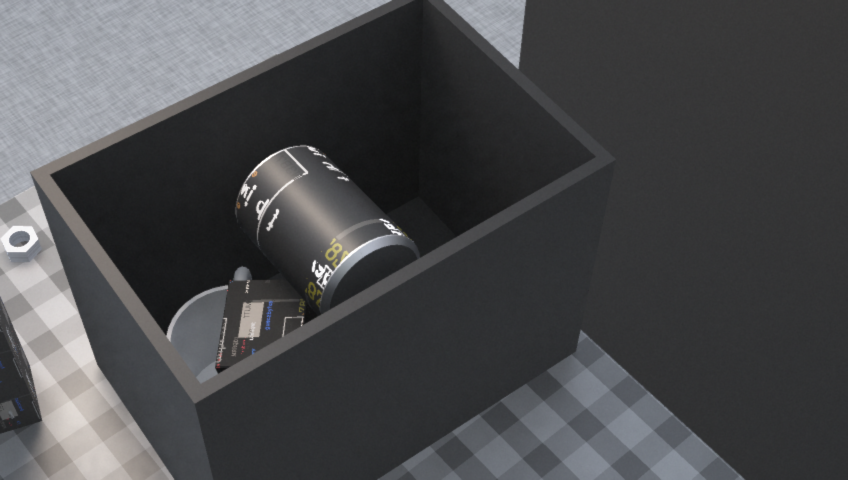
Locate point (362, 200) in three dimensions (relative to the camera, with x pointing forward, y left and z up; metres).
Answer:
(0.785, 0.038, 0.025)

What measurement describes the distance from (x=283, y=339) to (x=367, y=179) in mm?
304

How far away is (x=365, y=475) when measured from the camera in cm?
87.3

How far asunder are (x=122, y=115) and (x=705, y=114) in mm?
1073

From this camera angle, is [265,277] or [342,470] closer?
[342,470]

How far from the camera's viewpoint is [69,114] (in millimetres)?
2011

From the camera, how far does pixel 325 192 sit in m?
0.781

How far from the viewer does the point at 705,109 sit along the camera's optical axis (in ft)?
4.116

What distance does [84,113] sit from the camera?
2013mm

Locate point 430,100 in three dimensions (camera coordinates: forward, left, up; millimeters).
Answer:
(943, -5, 104)

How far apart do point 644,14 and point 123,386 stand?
65.6cm

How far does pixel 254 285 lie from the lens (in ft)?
2.720

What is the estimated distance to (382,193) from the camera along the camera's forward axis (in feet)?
3.313

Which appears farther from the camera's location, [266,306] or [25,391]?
[25,391]

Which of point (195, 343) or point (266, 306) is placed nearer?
point (266, 306)

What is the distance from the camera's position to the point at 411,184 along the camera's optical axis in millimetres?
1027

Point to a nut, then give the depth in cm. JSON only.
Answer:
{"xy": [18, 237], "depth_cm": 100.8}

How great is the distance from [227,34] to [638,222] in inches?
37.39
